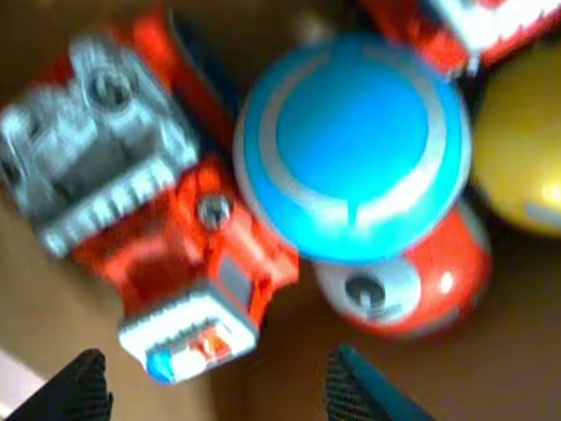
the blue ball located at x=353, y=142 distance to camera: 10.2 cm.
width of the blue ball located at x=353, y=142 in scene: 5.3 cm.
